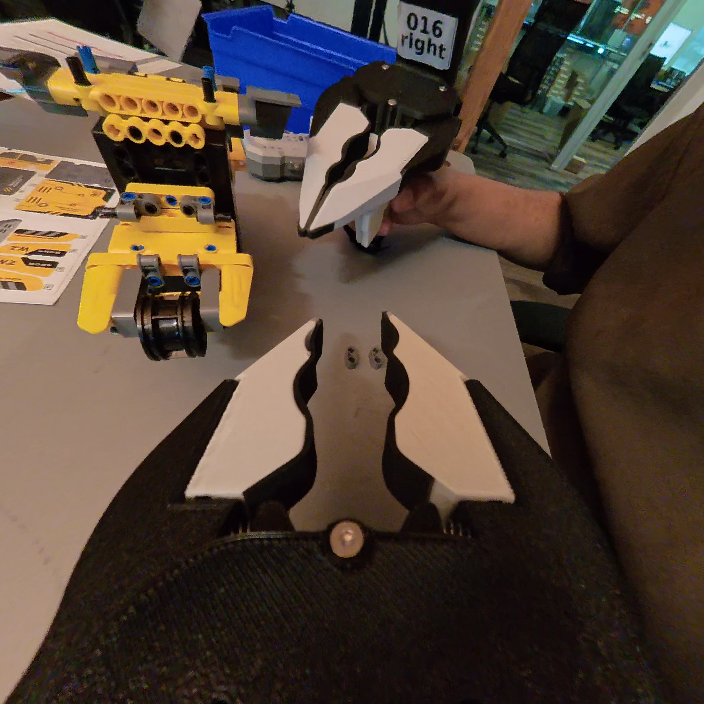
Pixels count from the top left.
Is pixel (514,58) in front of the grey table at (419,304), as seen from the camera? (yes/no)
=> no
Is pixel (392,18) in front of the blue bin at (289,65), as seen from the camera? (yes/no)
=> no
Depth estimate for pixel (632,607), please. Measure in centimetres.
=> Estimated at 16.2 centimetres.
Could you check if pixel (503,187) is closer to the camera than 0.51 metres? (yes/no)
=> yes
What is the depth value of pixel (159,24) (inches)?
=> I'd say 84.7 inches.
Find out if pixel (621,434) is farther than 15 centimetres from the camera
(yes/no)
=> yes
